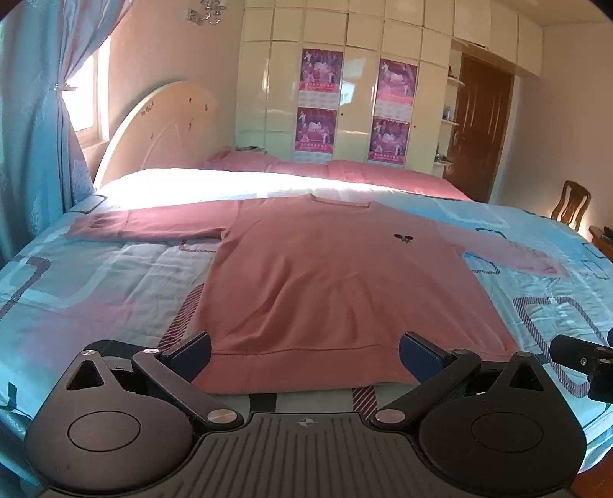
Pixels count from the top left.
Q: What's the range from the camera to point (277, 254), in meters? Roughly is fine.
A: 0.49m
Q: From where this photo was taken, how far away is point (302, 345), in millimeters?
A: 324mm
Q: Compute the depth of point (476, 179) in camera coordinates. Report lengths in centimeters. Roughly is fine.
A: 334cm
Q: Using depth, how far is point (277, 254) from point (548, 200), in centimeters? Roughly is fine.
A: 349cm
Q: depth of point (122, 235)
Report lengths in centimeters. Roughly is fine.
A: 48cm
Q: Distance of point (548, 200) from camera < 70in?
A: No
